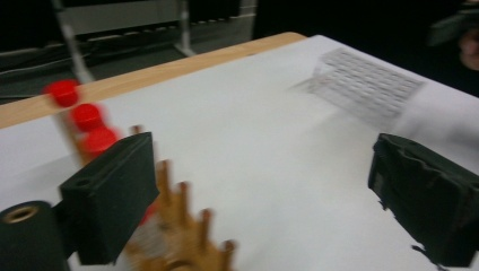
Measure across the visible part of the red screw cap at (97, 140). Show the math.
Physical span ≈ 1.9 cm
Opposite edges: (85, 150), (112, 130)
Span in the image = √((112 - 85)² + (150 - 130)²) = 34 px
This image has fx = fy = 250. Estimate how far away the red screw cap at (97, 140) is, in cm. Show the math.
Distance from the camera = focal length · physical span / span in the image = 250 · 1.9 / 34 = 14.0 cm
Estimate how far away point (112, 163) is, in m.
0.07
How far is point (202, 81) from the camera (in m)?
0.46
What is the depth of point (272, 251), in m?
0.24
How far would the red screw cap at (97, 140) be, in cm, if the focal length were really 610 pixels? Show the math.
Distance from the camera = focal length · physical span / span in the image = 610 · 1.9 / 34 = 34.1 cm
